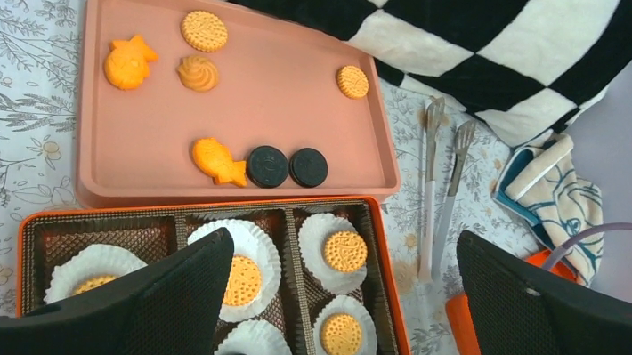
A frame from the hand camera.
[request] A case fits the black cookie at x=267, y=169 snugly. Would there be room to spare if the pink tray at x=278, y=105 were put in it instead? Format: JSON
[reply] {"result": "no"}
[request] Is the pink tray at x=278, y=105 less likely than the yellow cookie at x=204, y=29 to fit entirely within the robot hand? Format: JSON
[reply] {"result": "yes"}
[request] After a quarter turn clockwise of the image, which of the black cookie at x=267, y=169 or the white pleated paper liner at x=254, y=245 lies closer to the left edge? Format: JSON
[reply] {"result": "the white pleated paper liner"}
